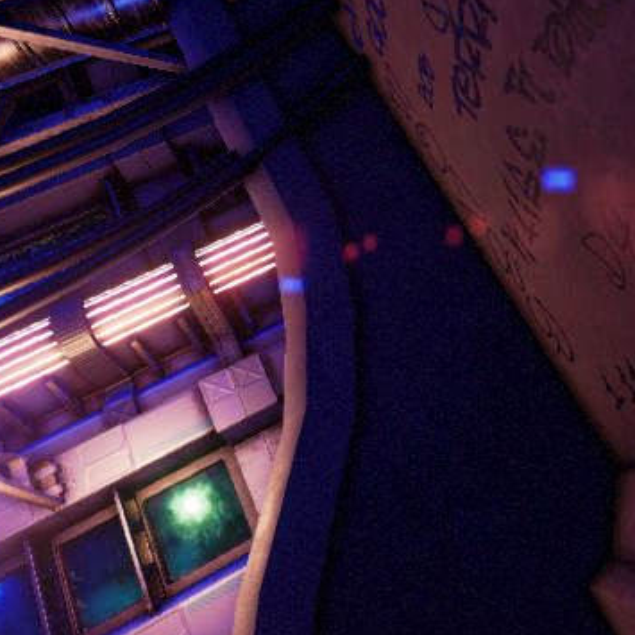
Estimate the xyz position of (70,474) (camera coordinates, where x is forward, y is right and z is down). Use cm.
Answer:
(836, -309, 194)

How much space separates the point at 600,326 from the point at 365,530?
2.38 m

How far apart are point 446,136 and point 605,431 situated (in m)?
2.73

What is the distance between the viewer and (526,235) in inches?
158

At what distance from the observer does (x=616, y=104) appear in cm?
236

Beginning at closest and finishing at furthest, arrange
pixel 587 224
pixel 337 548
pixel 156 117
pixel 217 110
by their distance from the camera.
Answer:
pixel 587 224 < pixel 337 548 < pixel 156 117 < pixel 217 110

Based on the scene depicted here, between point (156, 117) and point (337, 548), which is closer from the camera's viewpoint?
point (337, 548)

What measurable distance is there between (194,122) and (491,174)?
700cm

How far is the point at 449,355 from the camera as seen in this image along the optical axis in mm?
4945

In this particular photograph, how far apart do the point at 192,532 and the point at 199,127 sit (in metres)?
6.19

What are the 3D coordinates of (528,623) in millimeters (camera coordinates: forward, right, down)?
(4319, 1568, 2195)

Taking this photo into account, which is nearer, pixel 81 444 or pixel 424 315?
pixel 424 315

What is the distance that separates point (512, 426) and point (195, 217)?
20.0 ft

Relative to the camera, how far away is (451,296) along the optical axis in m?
5.09

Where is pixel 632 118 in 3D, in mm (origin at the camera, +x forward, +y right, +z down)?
(2305, 1420, -894)

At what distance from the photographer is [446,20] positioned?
140 inches

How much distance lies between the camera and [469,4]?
3.16 m

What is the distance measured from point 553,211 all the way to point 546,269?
64cm

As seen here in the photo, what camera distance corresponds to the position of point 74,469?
838 cm

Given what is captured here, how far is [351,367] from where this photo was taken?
479 cm

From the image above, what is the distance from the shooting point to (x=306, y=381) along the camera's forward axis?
4816mm

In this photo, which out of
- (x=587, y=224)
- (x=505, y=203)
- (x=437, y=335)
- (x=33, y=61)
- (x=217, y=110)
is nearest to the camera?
(x=587, y=224)

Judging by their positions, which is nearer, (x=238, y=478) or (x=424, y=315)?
(x=424, y=315)
